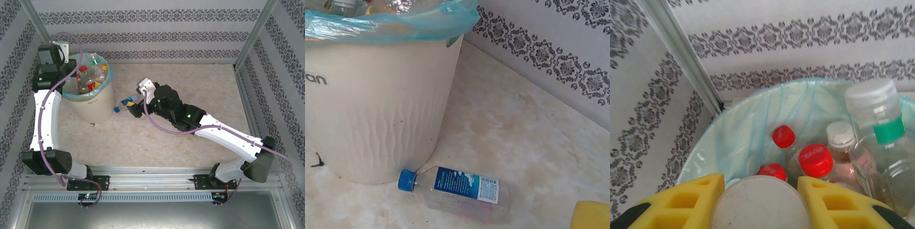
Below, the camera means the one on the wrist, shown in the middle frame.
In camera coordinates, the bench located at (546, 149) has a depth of 0.55 m.
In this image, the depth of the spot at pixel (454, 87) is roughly 0.63 m.
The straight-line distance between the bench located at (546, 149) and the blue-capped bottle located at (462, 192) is 0.22 m.
